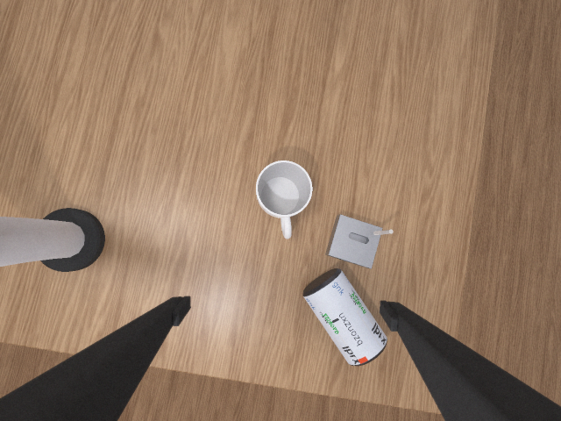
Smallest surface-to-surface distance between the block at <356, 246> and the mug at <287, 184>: 5.7 centimeters
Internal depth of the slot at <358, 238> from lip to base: 1.2 centimeters
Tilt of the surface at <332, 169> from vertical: 90°
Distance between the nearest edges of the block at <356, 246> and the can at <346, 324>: 1.5 centimeters
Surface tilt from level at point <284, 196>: 0°
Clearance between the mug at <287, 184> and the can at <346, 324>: 7.4 centimeters
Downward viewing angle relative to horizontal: 83°
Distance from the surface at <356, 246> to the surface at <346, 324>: 11.5 centimeters
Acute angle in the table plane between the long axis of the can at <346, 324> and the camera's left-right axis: 56°
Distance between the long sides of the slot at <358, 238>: 1.0 centimeters
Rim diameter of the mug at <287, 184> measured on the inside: 7.1 centimeters
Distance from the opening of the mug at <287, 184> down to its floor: 7.0 centimeters
